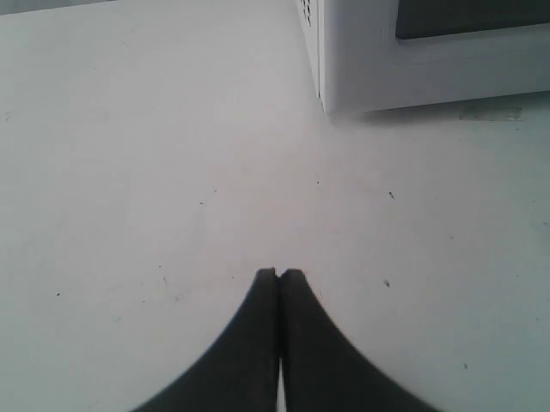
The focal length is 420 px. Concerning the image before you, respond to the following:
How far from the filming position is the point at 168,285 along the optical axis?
0.283 metres

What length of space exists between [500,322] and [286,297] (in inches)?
8.03

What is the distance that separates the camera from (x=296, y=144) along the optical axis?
38.2 centimetres

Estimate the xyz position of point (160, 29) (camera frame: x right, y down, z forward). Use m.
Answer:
(-0.157, -0.219, 0.593)

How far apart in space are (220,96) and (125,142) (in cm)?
11.1

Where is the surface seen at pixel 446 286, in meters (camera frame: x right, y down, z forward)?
(0.108, 0.062, 0.267)

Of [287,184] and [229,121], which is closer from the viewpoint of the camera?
[287,184]

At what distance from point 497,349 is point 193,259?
0.193 m

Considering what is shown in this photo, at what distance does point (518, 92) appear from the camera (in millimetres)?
359

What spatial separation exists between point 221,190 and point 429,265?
16.7 cm

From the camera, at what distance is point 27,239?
0.323m

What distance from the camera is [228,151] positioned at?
38.3 centimetres

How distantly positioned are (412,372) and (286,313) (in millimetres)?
174

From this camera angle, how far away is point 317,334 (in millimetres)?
82

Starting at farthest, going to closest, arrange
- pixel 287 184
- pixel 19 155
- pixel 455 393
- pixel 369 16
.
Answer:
pixel 19 155 > pixel 287 184 > pixel 369 16 > pixel 455 393

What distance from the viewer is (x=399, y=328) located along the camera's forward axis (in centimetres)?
24.9

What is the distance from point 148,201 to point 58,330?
11.5 centimetres

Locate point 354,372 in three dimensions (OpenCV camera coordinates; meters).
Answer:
(0.013, 0.030, 0.069)

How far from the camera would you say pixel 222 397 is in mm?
62

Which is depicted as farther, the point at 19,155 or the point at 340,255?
the point at 19,155

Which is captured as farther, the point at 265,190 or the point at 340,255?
the point at 265,190

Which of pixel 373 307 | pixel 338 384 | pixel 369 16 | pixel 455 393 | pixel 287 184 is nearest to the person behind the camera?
pixel 338 384

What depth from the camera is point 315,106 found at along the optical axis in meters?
0.423
